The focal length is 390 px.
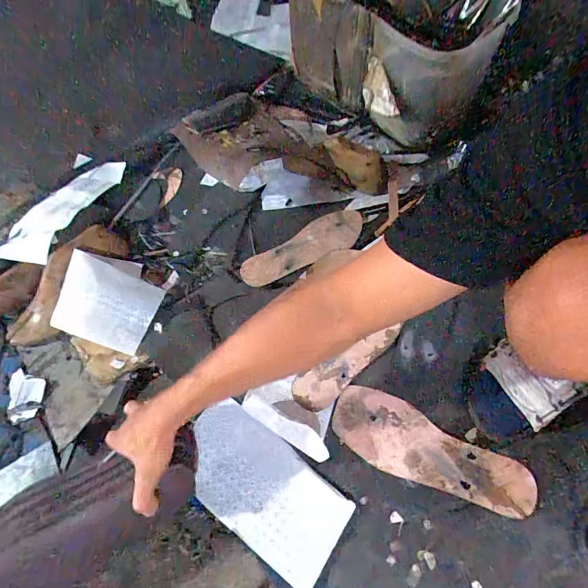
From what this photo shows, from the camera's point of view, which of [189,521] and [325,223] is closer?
[189,521]

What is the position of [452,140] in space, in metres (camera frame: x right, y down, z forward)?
(0.299, -0.290, 0.729)

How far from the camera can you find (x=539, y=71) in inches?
26.02

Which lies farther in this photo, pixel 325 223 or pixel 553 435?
pixel 325 223

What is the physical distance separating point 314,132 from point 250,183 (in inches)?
7.72

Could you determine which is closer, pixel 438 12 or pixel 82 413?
pixel 82 413

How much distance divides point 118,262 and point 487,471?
65.0 cm

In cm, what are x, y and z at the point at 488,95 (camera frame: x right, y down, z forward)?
(34.2, -34.9, 68.0)

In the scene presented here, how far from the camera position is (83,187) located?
790mm

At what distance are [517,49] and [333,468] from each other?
2.328 ft

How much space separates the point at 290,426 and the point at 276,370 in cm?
15.7

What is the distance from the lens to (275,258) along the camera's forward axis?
0.67m

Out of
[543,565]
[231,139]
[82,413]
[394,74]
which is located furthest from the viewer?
[231,139]

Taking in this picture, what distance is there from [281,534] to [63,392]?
390mm

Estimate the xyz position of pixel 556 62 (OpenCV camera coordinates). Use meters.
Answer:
(0.438, -0.387, 0.646)

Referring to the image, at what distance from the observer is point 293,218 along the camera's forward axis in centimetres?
74.4

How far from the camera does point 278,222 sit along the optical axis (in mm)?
745

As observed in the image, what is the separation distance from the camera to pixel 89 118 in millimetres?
707

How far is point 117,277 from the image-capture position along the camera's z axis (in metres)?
0.64

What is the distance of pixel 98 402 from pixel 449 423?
0.51 m

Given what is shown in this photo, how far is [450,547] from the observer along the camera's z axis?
1.525 feet

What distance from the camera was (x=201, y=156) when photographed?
74.7 centimetres

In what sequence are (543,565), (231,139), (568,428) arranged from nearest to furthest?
(543,565)
(568,428)
(231,139)
